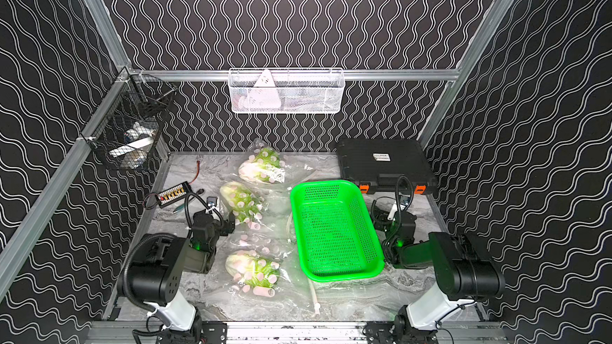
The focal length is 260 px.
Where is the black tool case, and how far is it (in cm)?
(377, 165), 110.1 cm
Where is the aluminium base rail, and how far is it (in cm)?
(344, 336), 76.8 cm
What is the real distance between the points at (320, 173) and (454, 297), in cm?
73.1
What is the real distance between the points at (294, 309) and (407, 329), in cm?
31.4
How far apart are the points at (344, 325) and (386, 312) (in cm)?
13.6
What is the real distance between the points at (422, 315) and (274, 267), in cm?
39.2
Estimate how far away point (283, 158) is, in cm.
110.2
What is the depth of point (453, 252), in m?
0.508
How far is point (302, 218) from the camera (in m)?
1.014
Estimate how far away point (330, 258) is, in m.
0.909
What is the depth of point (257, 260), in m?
0.801
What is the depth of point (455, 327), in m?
0.789
